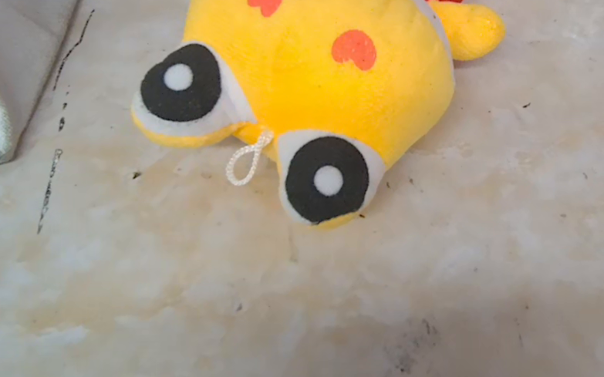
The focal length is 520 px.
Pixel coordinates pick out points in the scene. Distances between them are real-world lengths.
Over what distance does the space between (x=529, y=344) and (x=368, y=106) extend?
10.4 centimetres

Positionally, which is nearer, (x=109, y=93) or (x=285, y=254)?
(x=285, y=254)

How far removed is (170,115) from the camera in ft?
0.656

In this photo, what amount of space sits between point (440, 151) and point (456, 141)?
0.011 metres

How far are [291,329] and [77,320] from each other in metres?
0.079

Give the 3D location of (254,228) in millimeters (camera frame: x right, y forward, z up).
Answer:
(-18, 231, -15)

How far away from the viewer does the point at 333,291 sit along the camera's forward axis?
21.2cm

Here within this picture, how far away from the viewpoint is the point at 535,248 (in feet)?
0.711

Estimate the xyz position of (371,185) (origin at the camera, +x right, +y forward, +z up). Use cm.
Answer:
(2.7, 19.5, 0.2)

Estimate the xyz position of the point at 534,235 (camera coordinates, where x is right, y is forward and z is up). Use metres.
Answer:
(0.103, 0.220, -0.019)

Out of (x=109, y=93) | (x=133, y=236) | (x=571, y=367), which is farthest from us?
(x=109, y=93)

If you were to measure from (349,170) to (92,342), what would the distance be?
0.358 feet

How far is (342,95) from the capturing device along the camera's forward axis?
18.5 cm

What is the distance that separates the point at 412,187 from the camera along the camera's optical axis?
0.783 feet

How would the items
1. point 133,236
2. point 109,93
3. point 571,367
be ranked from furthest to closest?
point 109,93 → point 133,236 → point 571,367

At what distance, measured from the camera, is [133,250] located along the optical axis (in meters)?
0.229

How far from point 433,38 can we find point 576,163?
4.15 inches

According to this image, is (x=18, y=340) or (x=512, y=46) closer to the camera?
(x=18, y=340)

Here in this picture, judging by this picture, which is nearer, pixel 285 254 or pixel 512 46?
pixel 285 254

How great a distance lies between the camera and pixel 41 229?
0.781 ft

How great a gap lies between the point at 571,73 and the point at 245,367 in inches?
9.15

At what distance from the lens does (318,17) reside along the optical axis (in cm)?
18.6

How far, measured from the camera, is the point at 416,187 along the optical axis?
0.239m
